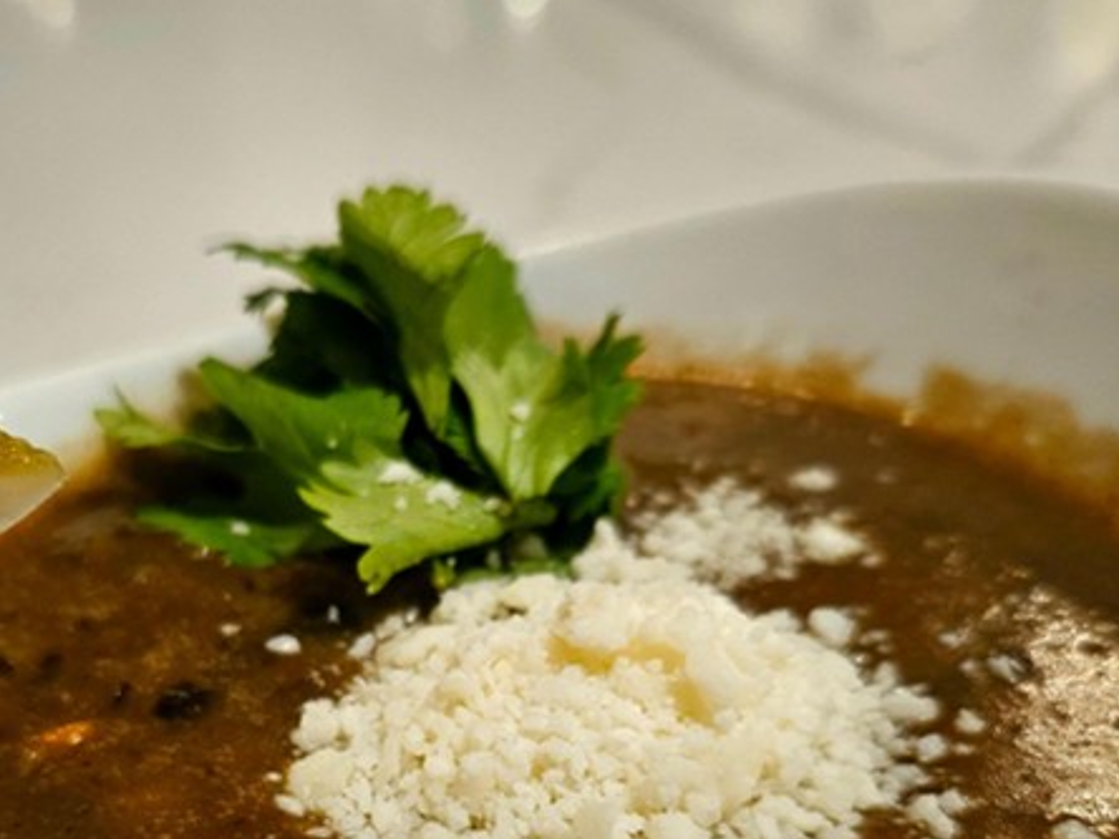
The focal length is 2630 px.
how far the point at (384,799) from the cilantro sprig near (399,409)
A. 0.055m B. 0.079m
=> A. 0.055m
Estimate the real-world distance between the point at (1024,331) and the crumbled white cheese near (613,731).
A. 0.051m B. 0.031m C. 0.082m
=> C. 0.082m
Depth estimate for the crumbled white cheese near (613,731), please.
A. 0.196m B. 0.100m
=> A. 0.196m
Looking at this photo, what's the depth of the cilantro sprig near (399,409)?
A. 0.140m B. 0.242m
=> B. 0.242m
Tell me if the point at (865,731) is beyond 0.5m from the camera.
A. Yes B. No
=> B. No
